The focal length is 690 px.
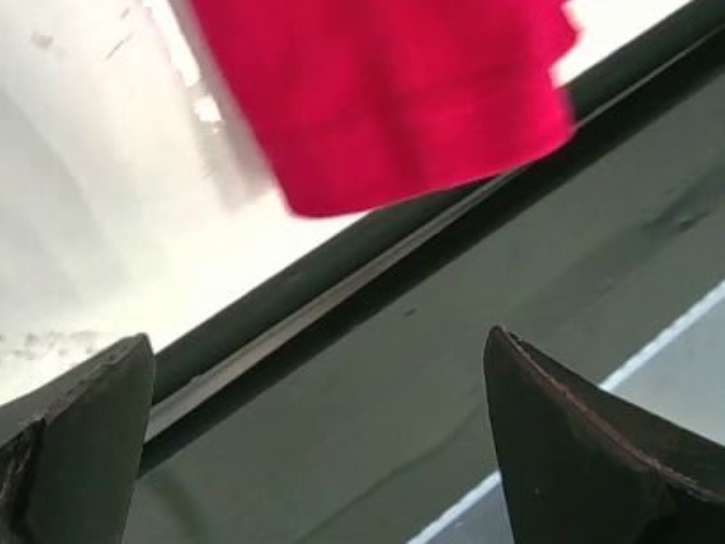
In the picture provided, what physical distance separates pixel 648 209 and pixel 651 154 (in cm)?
2.4

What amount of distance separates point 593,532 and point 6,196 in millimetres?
125

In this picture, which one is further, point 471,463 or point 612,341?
point 612,341

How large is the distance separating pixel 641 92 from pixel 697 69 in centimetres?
2.9

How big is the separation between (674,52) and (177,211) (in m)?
0.191

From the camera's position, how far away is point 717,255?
1.060ft

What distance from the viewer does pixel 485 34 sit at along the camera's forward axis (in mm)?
153

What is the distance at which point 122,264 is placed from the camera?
162mm

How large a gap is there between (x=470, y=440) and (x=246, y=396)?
10.9 centimetres

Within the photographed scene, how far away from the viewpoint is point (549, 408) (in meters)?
0.109

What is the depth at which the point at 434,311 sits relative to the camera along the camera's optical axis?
231mm

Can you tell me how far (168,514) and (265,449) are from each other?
34mm

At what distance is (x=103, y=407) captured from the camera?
11.4 centimetres

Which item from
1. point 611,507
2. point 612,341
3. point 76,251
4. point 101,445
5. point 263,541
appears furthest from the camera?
point 612,341

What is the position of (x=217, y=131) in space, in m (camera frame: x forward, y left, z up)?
(0.161, 0.034, 0.033)

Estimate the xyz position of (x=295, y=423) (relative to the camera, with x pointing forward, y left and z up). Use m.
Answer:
(0.217, 0.021, -0.047)

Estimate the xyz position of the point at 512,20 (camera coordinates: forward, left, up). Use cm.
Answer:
(15.2, -3.3, 5.5)

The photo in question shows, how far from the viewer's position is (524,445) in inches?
4.81

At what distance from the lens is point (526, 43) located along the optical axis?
15.2 centimetres

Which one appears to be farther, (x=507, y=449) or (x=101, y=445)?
(x=507, y=449)

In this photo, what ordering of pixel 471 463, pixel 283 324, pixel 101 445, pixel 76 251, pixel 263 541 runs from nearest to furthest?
pixel 101 445 → pixel 76 251 → pixel 283 324 → pixel 263 541 → pixel 471 463

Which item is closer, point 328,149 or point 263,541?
point 328,149

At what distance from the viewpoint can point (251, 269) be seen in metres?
0.184
